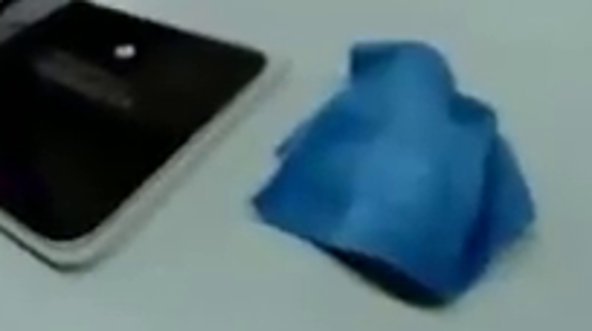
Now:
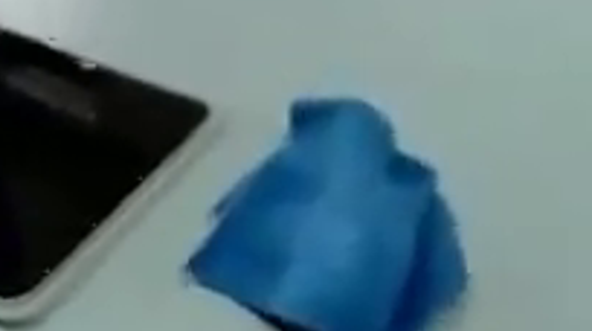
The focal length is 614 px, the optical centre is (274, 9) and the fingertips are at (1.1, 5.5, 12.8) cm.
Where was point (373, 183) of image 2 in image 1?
[438, 121]
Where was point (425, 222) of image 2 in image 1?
[489, 160]
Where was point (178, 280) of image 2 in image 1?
[243, 216]
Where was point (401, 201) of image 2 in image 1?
[466, 139]
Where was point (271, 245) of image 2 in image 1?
[335, 181]
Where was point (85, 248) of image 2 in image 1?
[144, 190]
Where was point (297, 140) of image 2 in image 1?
[356, 84]
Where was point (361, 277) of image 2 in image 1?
[430, 209]
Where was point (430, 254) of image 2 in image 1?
[497, 190]
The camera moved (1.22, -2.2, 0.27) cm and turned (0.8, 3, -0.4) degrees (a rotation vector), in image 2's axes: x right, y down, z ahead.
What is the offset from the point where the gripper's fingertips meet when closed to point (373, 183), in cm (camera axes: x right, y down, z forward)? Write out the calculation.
In image 1: (438, 121)
Lens distortion: small
Without the rotation = (438, 121) rotated by (-0.8, -3, 0.4) degrees = (404, 129)
Shift in y = 129 - 183 = -54 px
Pixels from centre = 129 - 9 = 120 px
Depth = (focal length * move down - pixels from centre * move ahead) / shift = (614 * (-2.2) - 120 * 0.27) / (-54) = (-1350.8 - 32.4) / (-54) = -1383.2 / (-54) = 25.6 cm
Right of the camera ~ 4.3 cm
Down from the camera ~ 7.6 cm
From the fingertips = (right, down, depth) - fingertips = (4.3, 7.6, 25.6) - (1.1, 5.5, 12.8) = (3.2, 2.1, 12.8) cm
Between the fingers? no
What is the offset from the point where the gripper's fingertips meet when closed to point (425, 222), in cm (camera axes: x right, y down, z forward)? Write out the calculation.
In image 1: (489, 160)
Lens distortion: too large to triangulate
Estimated depth ~ 23.4 cm
Right of the camera ~ 6.1 cm
Down from the camera ~ 8.7 cm
From the fingertips = (right, down, depth) - fingertips = (6.1, 8.7, 23.4) - (1.1, 5.5, 12.8) = (5.0, 3.2, 10.6) cm
Between the fingers? no
